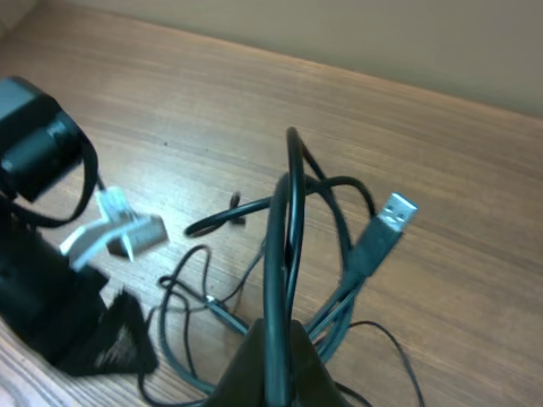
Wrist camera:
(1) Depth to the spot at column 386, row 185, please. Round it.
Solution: The depth is 0.50 metres.
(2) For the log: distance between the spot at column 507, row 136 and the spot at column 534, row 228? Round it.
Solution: Estimated: 0.14 metres.
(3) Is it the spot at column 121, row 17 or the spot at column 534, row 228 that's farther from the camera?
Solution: The spot at column 121, row 17 is deeper.
